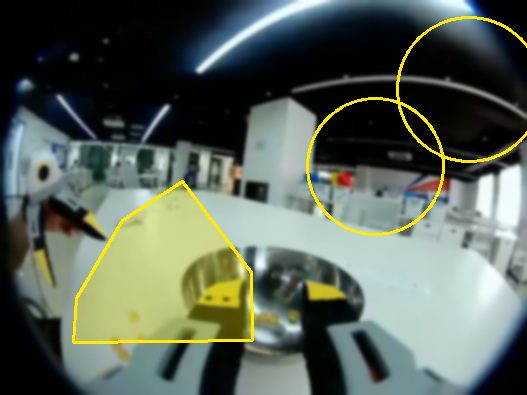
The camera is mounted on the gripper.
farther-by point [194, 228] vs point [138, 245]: 0.23 m
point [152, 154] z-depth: 5.79 m
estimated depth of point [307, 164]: 3.45 m
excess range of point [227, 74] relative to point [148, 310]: 2.24 m
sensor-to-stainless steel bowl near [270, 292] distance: 0.21 m
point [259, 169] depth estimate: 3.23 m
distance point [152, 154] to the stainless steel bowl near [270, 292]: 7.69 m
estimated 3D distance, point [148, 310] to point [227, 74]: 3.30 m
